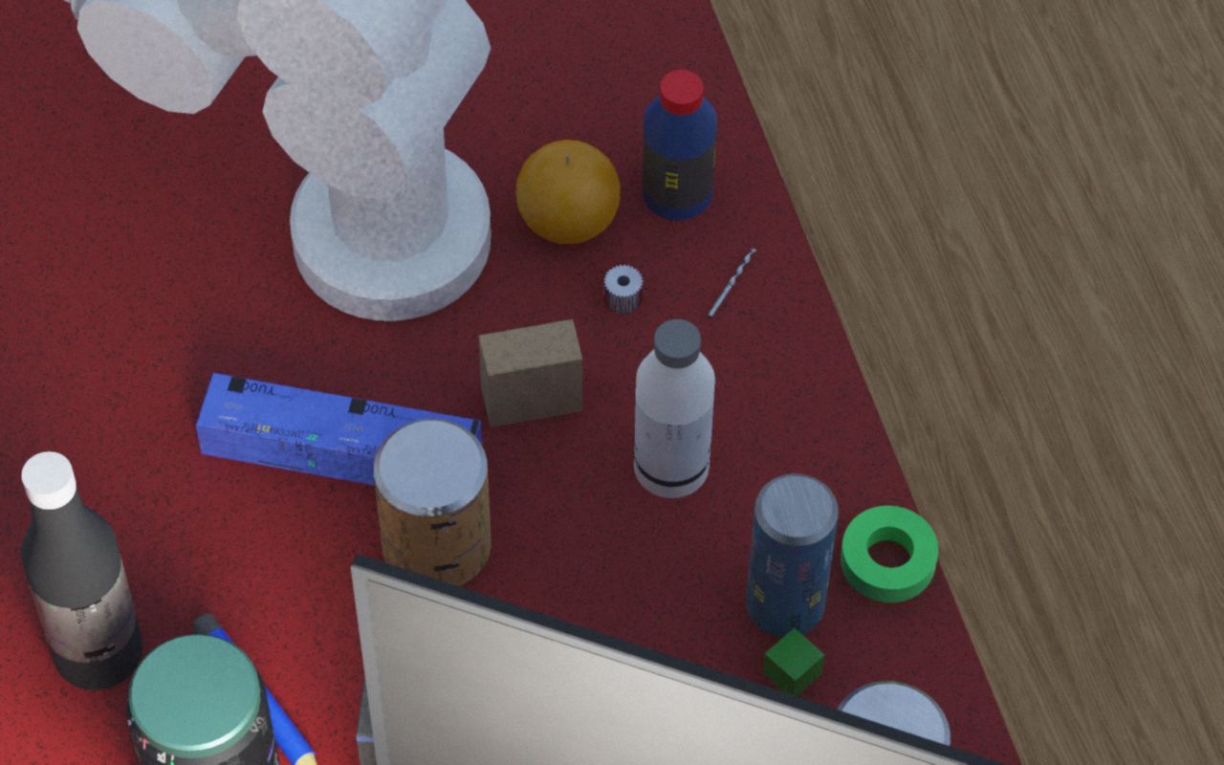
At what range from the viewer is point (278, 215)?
2239 mm

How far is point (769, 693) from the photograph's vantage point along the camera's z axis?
1.508m

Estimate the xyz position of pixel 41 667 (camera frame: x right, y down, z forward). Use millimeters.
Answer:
(-379, 190, 2041)

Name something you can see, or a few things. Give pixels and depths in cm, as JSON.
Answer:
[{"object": "bottle", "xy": [673, 412], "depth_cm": 202.1}, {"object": "box", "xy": [301, 427], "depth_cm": 209.6}]

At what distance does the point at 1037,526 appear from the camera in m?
3.162

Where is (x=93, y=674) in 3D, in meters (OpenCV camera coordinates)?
(-0.340, 0.191, 2.014)

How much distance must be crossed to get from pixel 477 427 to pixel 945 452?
3.922 ft

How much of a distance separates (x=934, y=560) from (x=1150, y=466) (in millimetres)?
1185

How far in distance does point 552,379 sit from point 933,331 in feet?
4.083

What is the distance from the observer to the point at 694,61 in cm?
231.8

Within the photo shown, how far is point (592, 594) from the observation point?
207.4 centimetres

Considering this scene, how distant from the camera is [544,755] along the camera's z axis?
165.0 centimetres

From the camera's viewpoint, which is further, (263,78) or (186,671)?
(263,78)

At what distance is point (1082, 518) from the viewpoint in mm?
3168

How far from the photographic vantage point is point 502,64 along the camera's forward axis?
2315 mm

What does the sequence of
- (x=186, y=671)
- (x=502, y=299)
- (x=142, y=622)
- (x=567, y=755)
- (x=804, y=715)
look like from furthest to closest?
1. (x=502, y=299)
2. (x=142, y=622)
3. (x=186, y=671)
4. (x=567, y=755)
5. (x=804, y=715)

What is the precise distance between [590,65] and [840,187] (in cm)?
110.7

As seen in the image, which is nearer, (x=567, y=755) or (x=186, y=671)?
(x=567, y=755)
